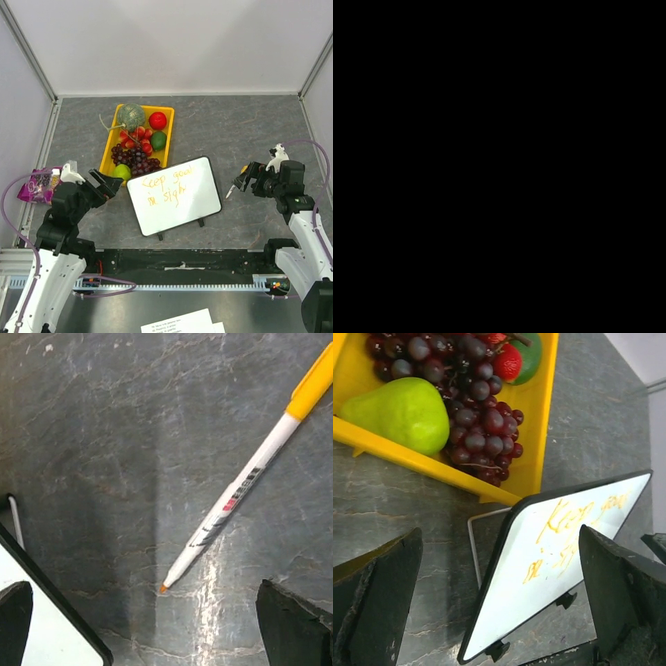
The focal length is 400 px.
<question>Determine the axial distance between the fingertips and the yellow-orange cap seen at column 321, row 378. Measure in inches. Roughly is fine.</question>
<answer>4 inches.</answer>
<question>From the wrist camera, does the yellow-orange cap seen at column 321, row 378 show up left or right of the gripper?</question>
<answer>Right.</answer>
